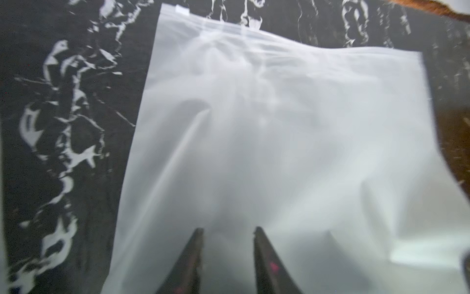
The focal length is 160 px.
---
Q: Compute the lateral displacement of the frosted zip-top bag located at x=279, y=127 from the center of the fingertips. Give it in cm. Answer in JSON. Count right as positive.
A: {"right_cm": 4.2}
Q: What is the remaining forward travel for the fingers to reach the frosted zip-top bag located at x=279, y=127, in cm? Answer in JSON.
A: {"answer_cm": 6.7}
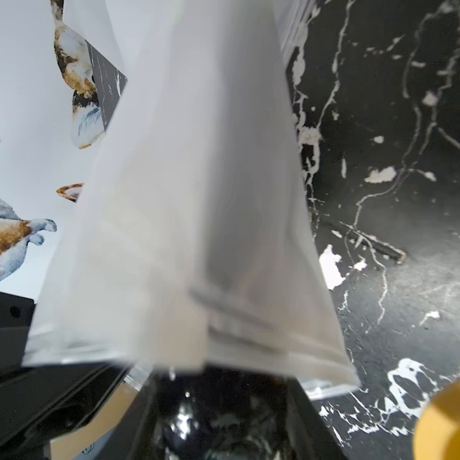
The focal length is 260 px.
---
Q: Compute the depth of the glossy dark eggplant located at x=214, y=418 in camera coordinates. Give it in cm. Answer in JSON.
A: {"answer_cm": 7.3}
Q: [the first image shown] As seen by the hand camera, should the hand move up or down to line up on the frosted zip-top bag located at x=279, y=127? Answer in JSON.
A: {"answer": "up"}
